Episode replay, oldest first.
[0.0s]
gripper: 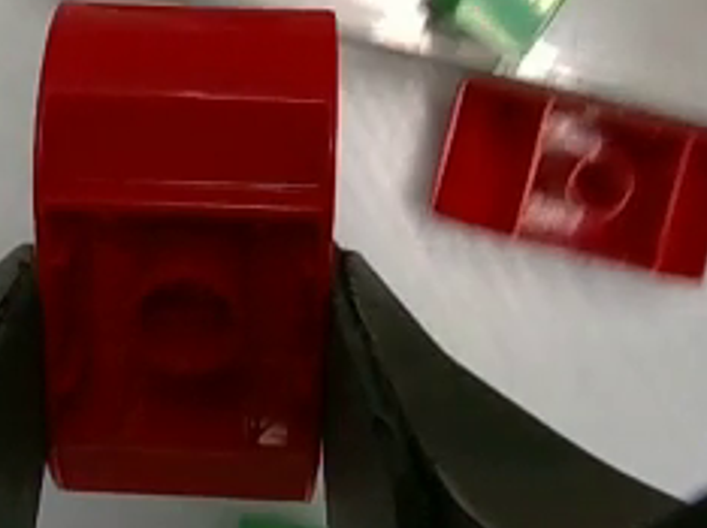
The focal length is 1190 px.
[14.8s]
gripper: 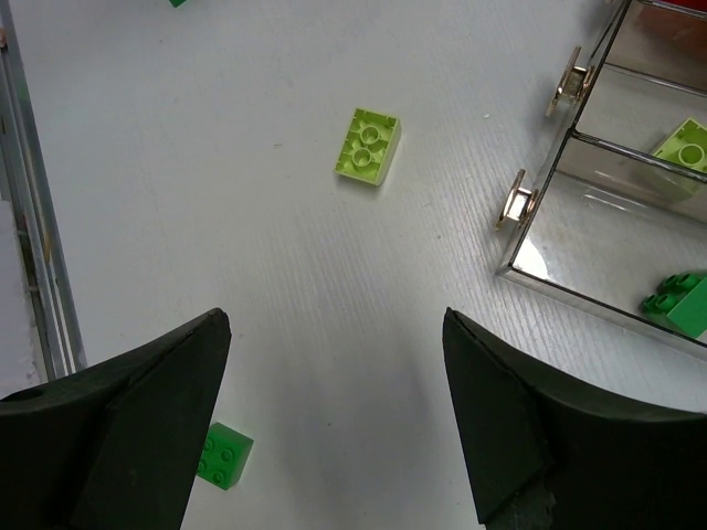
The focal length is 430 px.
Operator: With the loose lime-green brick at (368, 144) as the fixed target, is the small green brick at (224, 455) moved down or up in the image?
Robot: up
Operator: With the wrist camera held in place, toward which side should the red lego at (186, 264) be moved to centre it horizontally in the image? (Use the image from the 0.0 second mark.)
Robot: right
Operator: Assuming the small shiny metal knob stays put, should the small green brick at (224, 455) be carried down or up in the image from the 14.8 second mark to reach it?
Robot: up
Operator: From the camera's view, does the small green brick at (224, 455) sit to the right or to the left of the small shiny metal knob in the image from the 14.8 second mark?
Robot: left
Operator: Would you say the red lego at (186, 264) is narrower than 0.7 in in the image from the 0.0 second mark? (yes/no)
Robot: no
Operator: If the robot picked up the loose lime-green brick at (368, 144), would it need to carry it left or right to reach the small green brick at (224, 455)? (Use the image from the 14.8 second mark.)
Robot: left
